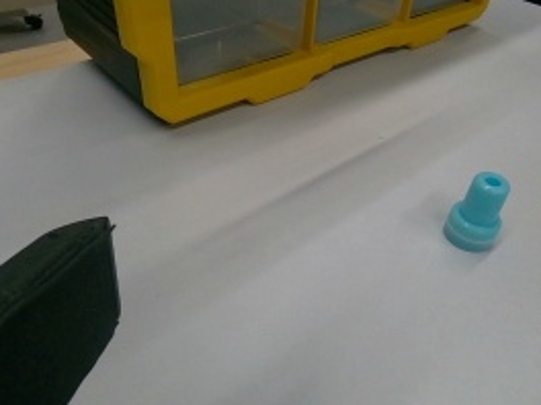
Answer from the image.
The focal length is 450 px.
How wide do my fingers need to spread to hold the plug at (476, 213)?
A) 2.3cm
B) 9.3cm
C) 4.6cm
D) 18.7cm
A)

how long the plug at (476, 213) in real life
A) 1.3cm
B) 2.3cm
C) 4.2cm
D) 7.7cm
C)

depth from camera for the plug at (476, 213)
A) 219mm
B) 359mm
A)

